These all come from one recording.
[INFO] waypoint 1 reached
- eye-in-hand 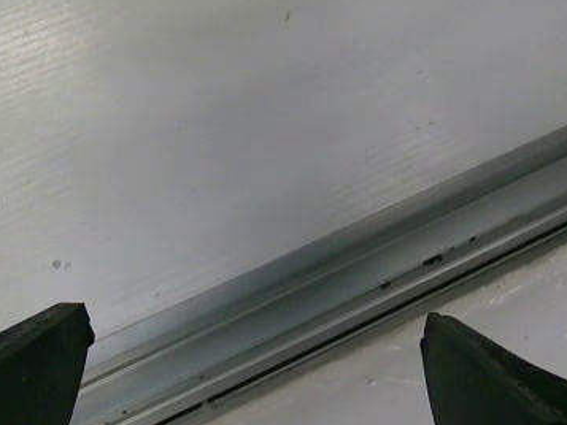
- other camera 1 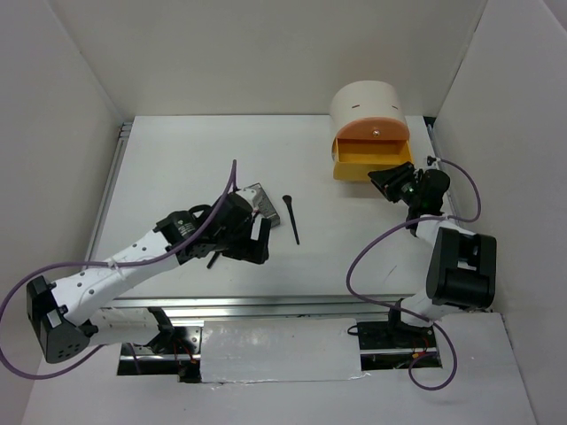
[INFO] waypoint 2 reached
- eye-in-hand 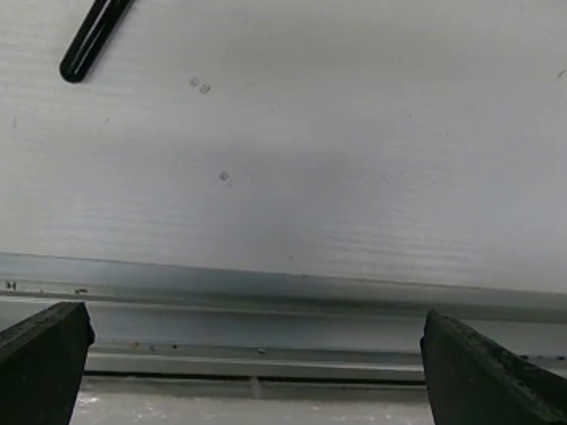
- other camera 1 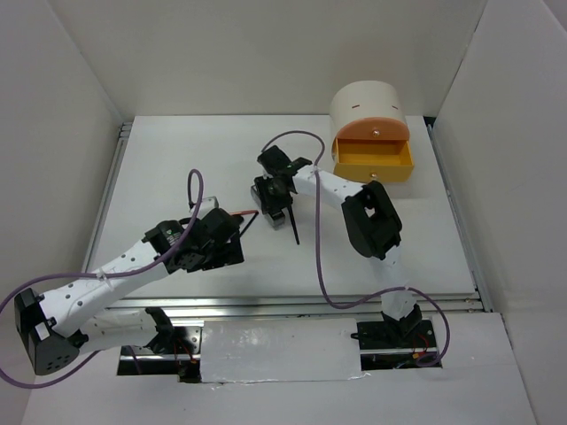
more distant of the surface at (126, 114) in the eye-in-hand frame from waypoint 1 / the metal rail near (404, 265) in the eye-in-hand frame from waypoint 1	metal rail near (404, 265) in the eye-in-hand frame from waypoint 1
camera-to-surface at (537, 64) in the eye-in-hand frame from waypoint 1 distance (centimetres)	34
